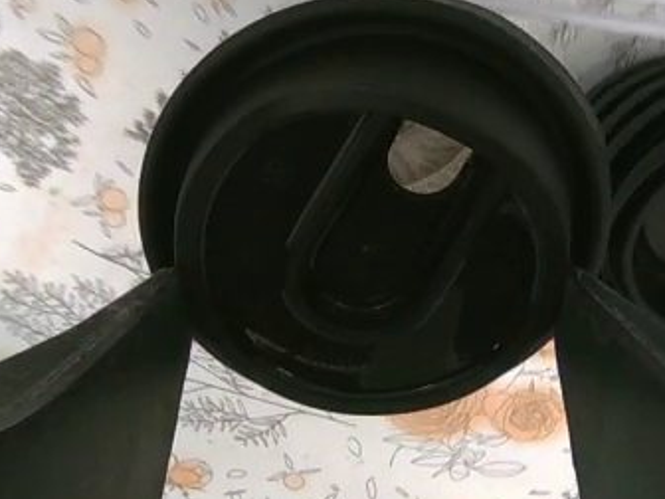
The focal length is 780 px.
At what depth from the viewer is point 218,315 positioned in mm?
147

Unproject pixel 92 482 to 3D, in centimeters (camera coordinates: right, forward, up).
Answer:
(-2.9, 9.9, -2.8)

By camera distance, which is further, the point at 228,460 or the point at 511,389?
the point at 228,460

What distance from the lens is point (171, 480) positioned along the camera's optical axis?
1.185 feet

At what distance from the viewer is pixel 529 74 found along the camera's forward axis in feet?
0.441

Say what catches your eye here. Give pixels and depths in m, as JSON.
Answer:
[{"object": "upright takeout coffee", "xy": [377, 149], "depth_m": 0.135}]

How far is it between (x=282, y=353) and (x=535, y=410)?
0.691 ft

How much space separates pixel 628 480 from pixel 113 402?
0.069 meters

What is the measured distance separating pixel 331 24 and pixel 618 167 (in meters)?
0.113

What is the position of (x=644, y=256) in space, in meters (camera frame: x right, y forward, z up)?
(0.093, 0.226, -0.002)

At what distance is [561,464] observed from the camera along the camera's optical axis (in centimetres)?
34.5

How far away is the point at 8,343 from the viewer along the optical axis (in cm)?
33.3

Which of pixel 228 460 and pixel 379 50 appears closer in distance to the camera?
pixel 379 50

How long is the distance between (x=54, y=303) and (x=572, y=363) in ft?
0.805

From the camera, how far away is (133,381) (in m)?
0.113

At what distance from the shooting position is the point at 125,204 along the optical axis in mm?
301

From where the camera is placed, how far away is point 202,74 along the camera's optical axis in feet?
0.458

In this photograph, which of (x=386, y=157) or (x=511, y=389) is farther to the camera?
(x=511, y=389)
